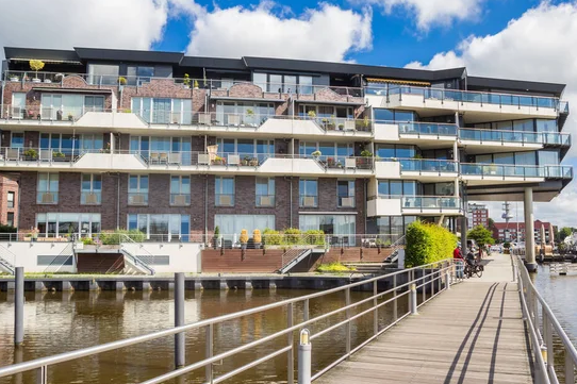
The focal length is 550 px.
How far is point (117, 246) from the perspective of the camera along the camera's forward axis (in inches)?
1300

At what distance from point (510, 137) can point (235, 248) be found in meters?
23.8

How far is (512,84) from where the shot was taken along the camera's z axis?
153 feet

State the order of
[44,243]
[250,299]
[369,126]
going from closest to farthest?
[250,299] → [44,243] → [369,126]

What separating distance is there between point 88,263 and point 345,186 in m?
18.6

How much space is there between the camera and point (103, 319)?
1967 centimetres

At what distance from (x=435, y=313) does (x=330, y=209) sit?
84.9 feet

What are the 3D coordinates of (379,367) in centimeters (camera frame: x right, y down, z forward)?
(136, 263, 812)

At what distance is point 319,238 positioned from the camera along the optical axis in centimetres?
3499

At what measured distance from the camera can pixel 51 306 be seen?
76.1 ft

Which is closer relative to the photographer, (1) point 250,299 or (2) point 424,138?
(1) point 250,299

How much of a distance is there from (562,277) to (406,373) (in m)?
38.1

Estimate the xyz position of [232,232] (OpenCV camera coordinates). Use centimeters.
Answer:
(-393, 284, 3827)

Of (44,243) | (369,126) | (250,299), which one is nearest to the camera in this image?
(250,299)

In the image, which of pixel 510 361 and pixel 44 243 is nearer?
pixel 510 361

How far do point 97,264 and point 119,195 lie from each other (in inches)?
232

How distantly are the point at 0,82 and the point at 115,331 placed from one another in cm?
2775

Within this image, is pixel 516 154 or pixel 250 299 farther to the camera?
pixel 516 154

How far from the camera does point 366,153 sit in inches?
1556

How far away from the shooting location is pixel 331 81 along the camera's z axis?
44763mm

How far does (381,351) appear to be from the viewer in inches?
366

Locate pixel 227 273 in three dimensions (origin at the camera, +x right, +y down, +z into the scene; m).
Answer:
(-3.74, 5.00, 33.21)

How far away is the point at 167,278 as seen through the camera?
1156 inches
